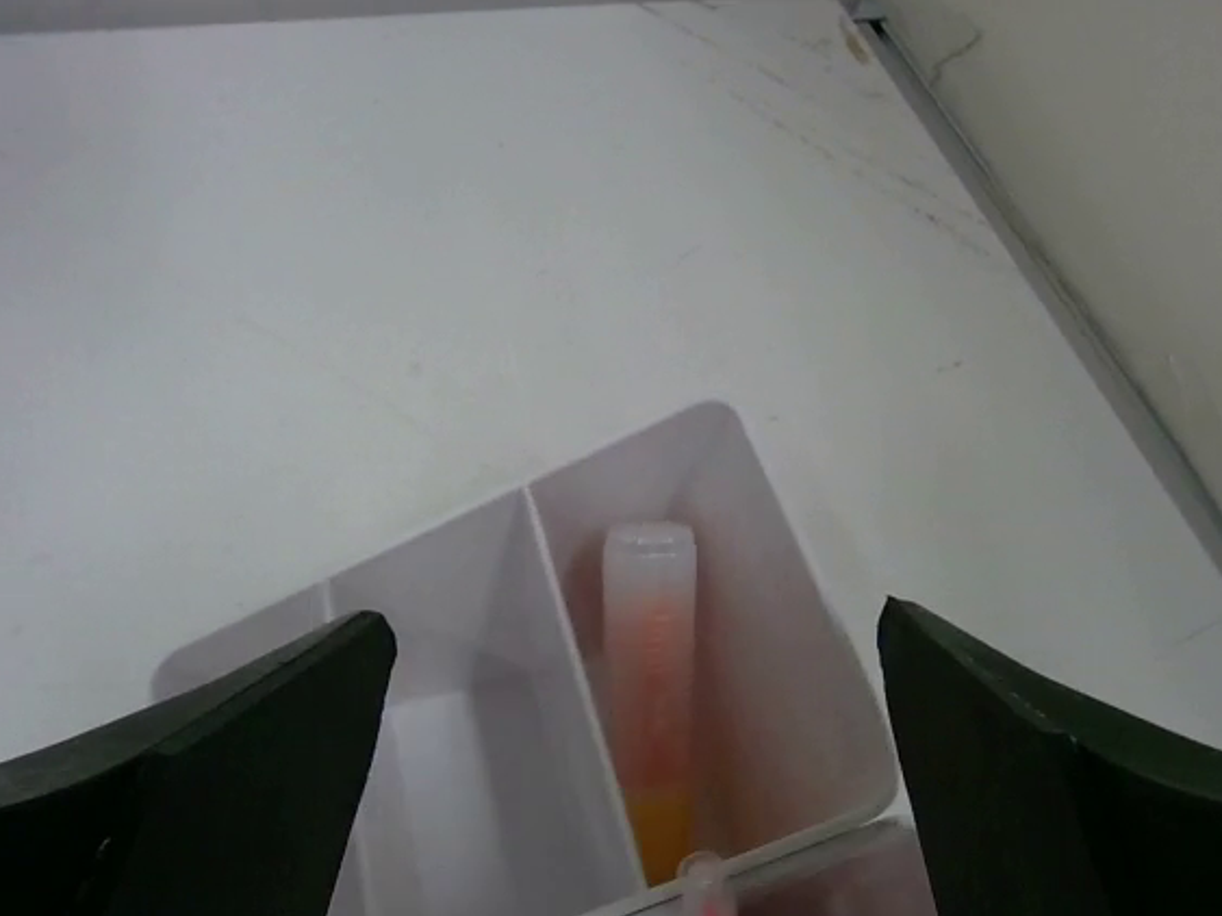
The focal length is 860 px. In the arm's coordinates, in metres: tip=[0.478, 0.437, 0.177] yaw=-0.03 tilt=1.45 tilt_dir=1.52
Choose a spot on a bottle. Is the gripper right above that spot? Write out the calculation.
Bottle: at (647, 558)
Going straight down, the gripper lands at: (576, 822)
Gap right in the image ≈ 0.008 m
Gap up in the image ≈ 0.040 m
Image right, in the arm's axes = (cos(yaw), sin(yaw)) = (cos(-0.03), sin(-0.03)) = (1.000, -0.030)
Image up, in the arm's axes = (-sin(yaw), cos(yaw)) = (0.030, 1.000)
Move = gap right · image right + gap up · image up = 0.008 · (1.000, -0.030) + 0.040 · (0.030, 1.000) = (0.009, 0.040) m
Goal = tip + move = (0.478, 0.437) + (0.009, 0.040) = (0.487, 0.477) m
Length of the move = √(0.009² + 0.040²) = 0.041 m
Lined up (within 0.02 m)? 0.041 ≥ 0.02, so no
